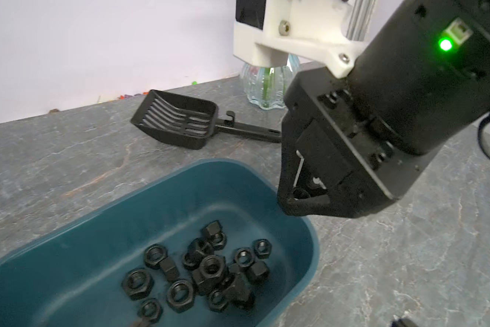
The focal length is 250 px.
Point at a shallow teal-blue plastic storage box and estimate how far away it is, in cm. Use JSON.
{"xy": [46, 305], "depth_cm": 21.8}
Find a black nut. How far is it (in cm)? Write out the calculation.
Pixel: (138, 282)
Edges: (131, 271), (145, 297)
Size in the image = sqrt((145 - 131)^2 + (297 - 271)^2) = 30 px
Real size ≈ 2.8 cm
Distance = focal length * real size / size in the image = 250 * 2.8 / 30 = 23.3 cm
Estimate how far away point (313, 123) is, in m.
0.105
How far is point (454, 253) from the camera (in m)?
0.305
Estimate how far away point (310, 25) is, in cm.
13.5
